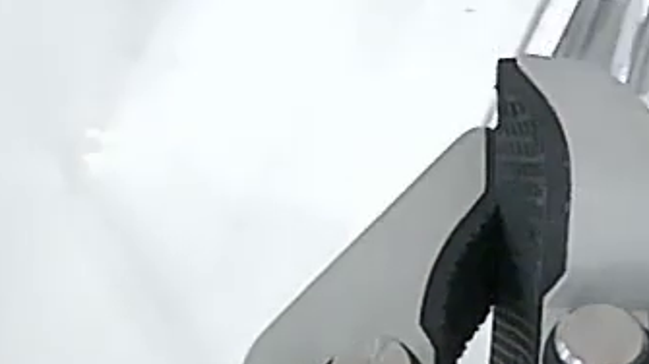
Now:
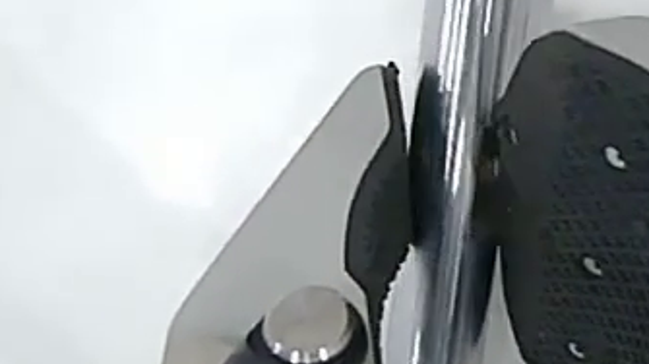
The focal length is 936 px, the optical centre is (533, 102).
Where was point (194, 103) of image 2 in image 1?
[356, 170]
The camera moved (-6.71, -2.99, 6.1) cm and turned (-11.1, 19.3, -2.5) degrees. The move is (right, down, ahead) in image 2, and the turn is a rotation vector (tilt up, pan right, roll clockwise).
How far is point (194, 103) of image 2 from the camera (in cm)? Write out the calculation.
Match in image 1: (356, 170)
Lens distortion: small
With the camera's turn undone = (356, 170) rotated by (11.1, -19.3, 2.5) degrees = (-10, -34)
Parallax in x = -10 - 194 = -204 px
Pixels from centre = -10 - 533 = -543 px
Depth = (focal length · move right - pixels from centre · move ahead) / parallax = (936 · (-6.71) - (-543) · 6.1) / (-204) = (-6280.56 - (-3312.3)) / (-204) = -2968.26 / (-204) = 14.6 cm
